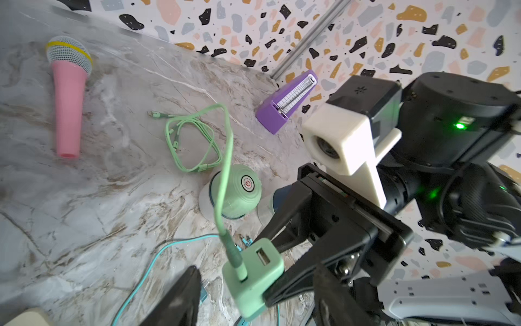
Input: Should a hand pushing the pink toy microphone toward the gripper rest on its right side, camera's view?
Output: no
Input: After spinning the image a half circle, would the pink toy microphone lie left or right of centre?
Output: right
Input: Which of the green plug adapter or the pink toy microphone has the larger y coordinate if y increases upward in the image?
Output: the pink toy microphone
